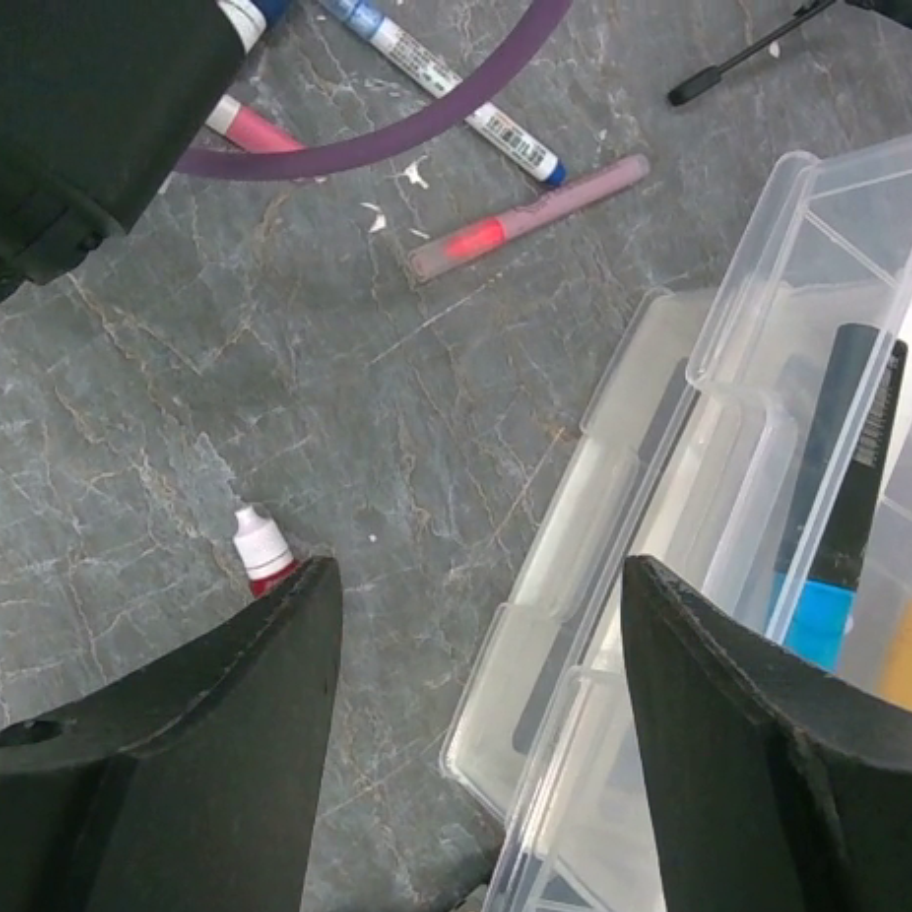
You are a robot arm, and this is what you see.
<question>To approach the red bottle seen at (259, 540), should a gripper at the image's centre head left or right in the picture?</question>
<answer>left</answer>
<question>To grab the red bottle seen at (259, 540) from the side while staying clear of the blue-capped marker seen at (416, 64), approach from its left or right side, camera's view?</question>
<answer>left</answer>
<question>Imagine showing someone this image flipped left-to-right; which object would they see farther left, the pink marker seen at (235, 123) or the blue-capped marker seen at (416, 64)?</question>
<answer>the blue-capped marker</answer>
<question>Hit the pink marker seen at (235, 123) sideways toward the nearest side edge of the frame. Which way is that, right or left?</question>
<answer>left</answer>
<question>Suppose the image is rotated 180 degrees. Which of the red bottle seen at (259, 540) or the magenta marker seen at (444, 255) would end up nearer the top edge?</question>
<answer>the red bottle</answer>
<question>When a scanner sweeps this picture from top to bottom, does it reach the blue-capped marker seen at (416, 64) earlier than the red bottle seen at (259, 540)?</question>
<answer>yes</answer>
